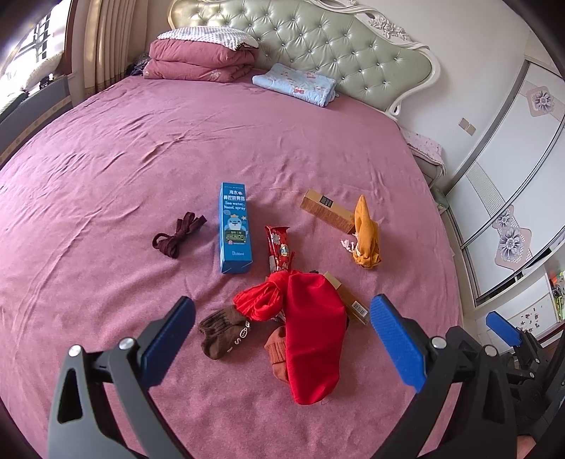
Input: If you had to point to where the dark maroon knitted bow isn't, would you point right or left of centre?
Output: right
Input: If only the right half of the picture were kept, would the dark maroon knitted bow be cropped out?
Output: yes
